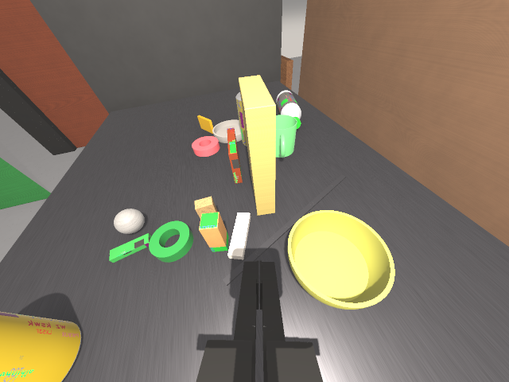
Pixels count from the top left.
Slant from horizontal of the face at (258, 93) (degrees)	0
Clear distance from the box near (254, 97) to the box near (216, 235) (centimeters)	6.1
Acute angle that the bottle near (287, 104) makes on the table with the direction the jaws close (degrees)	87
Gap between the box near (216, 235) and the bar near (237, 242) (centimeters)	0.4
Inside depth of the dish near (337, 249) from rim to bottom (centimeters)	3.9
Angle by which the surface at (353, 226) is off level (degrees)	84
